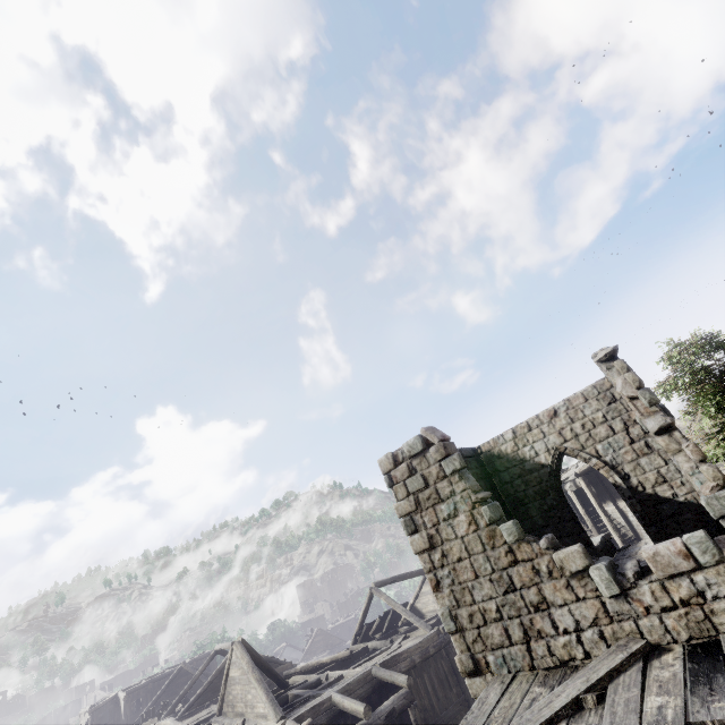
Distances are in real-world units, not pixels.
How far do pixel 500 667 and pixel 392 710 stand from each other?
35.7ft

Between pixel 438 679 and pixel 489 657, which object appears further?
pixel 438 679

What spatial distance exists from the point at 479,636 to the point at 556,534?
223 inches

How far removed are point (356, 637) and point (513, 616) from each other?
22771 mm

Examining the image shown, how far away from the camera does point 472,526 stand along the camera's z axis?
8.00 metres

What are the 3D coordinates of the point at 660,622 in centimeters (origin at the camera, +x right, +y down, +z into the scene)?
(482, 420, 586)

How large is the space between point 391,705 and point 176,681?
3313cm

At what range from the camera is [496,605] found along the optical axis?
24.5 ft

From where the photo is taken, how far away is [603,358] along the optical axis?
27.6ft

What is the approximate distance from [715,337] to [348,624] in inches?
2799

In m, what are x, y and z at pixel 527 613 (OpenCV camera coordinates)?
(3.22, 4.90, 7.08)

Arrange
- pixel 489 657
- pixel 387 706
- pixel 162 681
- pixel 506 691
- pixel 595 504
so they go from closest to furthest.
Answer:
1. pixel 506 691
2. pixel 489 657
3. pixel 387 706
4. pixel 595 504
5. pixel 162 681

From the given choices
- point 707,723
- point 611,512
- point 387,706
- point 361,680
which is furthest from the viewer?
point 611,512

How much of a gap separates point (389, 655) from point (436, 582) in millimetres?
14877

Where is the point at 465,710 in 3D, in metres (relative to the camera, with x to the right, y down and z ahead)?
(5.13, 17.43, 18.14)

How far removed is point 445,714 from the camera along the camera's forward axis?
1755 centimetres

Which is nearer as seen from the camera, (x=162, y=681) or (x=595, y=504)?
(x=595, y=504)

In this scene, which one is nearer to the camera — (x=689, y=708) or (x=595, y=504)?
(x=689, y=708)

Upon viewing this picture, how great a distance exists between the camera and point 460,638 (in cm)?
782

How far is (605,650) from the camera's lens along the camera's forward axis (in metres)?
6.25

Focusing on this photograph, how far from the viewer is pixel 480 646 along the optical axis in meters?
7.54

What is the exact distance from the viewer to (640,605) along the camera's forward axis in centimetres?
604

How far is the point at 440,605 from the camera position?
8.21m
